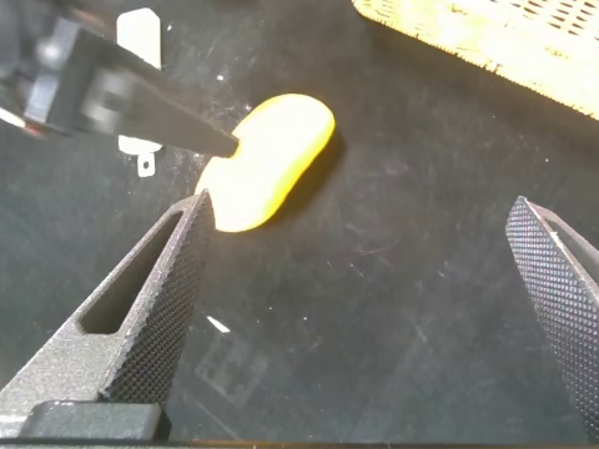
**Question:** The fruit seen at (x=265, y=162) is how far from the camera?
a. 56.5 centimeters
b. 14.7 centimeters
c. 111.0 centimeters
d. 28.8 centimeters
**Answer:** d.

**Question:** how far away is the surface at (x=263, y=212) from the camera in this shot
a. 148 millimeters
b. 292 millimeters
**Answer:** b.

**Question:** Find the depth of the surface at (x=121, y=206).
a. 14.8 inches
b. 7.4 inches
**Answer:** a.

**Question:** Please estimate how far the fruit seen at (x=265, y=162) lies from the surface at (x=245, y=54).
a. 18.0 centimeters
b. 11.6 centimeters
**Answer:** b.

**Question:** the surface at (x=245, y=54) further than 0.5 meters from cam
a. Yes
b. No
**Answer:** b.

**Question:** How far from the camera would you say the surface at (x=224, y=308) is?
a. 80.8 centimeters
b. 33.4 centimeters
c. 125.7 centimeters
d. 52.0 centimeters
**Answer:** b.

